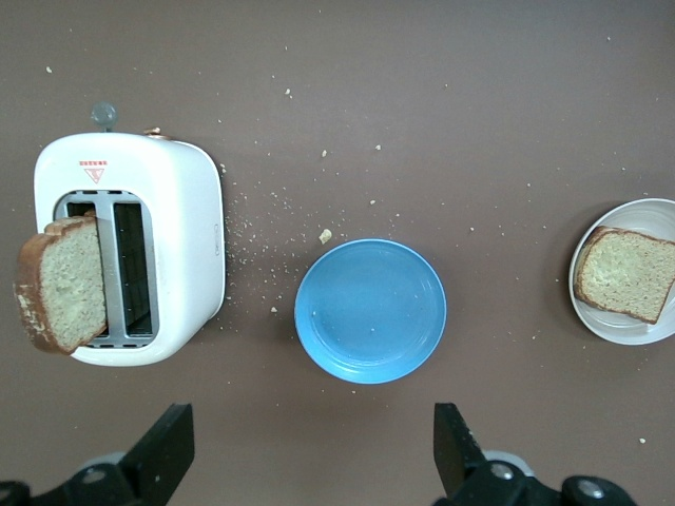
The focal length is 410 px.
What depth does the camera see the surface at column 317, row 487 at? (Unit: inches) I'd say 24.0 in.
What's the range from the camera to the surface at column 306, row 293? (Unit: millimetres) Roughly 532 mm from the viewpoint.
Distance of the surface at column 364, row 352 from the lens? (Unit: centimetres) Maybe 56.1 cm.
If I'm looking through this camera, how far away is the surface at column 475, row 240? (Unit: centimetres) 54.2 cm or so.
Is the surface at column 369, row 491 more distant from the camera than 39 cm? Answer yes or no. Yes
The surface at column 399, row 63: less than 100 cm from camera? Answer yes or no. Yes
